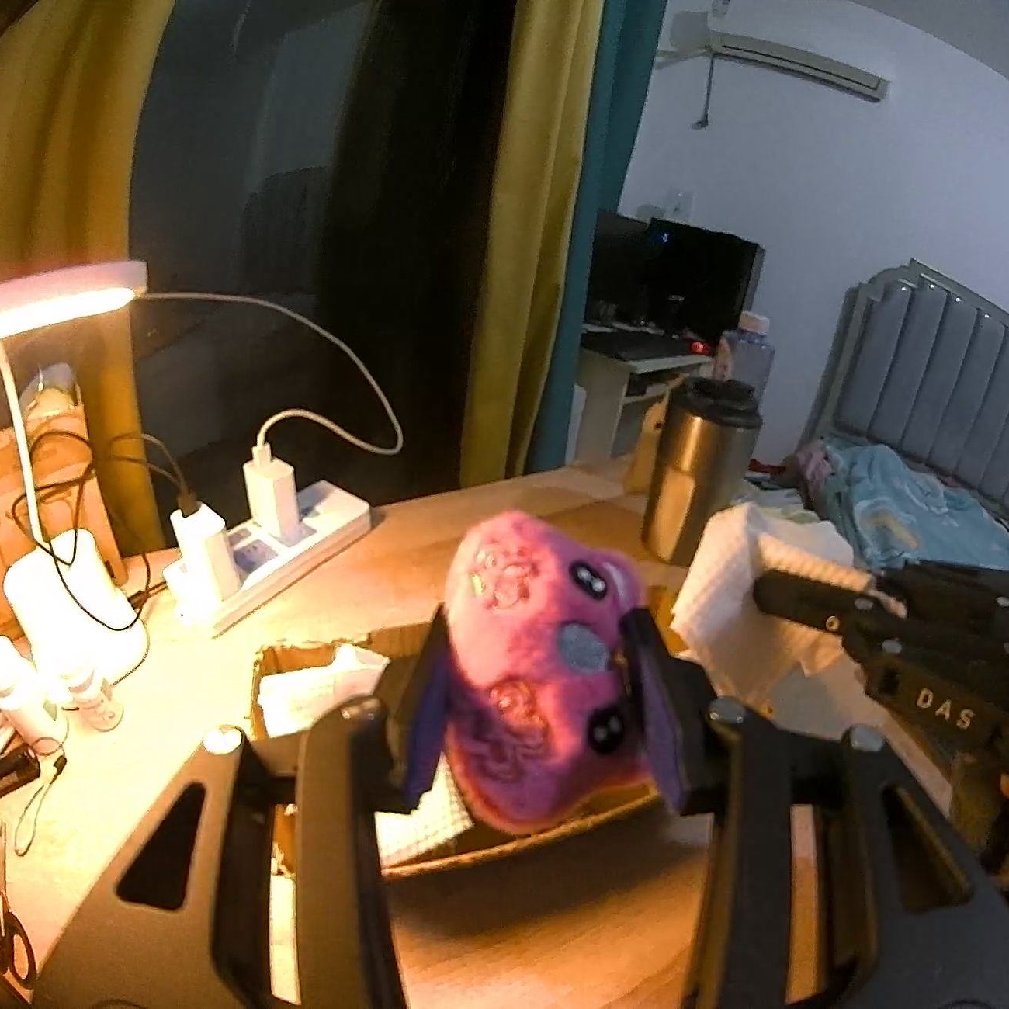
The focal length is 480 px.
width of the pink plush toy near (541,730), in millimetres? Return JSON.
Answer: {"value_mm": 36}
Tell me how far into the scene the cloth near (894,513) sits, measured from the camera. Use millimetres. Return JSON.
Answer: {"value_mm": 1149}
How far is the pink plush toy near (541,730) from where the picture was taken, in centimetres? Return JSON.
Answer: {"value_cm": 8.9}
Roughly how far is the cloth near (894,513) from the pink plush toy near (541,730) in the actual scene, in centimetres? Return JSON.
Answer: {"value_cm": 150.7}
